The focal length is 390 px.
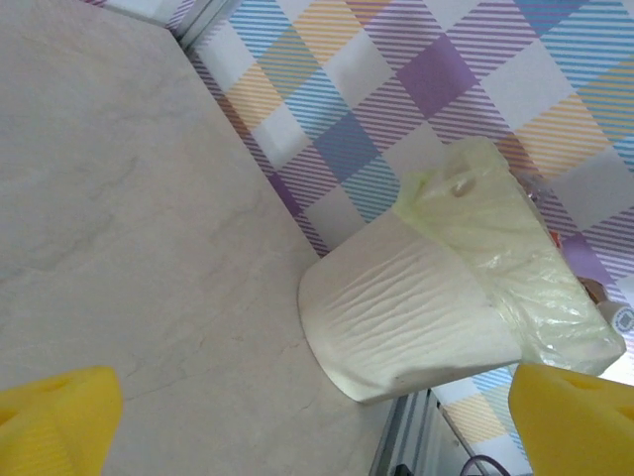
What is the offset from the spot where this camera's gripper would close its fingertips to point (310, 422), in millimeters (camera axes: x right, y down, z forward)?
(-2, 168, 337)

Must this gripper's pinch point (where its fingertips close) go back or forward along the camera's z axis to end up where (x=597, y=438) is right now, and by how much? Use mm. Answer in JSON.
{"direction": "back", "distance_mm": 26}

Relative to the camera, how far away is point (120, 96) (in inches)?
18.48

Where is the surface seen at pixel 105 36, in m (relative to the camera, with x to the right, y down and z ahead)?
(-0.273, -0.269, 0.510)

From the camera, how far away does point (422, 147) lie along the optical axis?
61.4cm

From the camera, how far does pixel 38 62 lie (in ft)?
1.303

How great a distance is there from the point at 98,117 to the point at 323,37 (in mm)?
380

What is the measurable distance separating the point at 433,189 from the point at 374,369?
0.720 feet

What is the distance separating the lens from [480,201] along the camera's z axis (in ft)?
1.244

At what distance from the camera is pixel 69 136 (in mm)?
381

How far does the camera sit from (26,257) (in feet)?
0.955

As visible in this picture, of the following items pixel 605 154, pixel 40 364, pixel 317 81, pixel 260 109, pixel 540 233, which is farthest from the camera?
pixel 260 109

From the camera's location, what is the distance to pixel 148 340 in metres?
0.333

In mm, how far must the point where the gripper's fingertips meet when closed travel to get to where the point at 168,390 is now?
275

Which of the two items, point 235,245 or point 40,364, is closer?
point 40,364

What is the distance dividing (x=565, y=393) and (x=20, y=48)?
0.517 metres

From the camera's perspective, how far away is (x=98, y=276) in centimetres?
32.8

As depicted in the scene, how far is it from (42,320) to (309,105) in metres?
0.520

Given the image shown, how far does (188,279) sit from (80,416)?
1.101 feet

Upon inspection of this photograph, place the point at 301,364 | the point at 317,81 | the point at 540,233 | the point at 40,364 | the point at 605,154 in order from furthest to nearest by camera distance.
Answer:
the point at 317,81, the point at 605,154, the point at 301,364, the point at 540,233, the point at 40,364

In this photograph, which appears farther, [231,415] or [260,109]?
[260,109]

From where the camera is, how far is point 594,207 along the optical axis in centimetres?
54.5

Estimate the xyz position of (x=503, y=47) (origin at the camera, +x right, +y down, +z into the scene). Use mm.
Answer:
(269, -269, 539)

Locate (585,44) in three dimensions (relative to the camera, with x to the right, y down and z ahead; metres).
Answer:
(0.360, -0.255, 0.504)

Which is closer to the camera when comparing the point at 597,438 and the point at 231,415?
the point at 597,438

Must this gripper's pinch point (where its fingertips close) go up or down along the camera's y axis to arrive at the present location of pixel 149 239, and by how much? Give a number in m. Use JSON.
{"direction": "up", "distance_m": 0.035}

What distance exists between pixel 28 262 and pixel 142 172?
0.170 metres
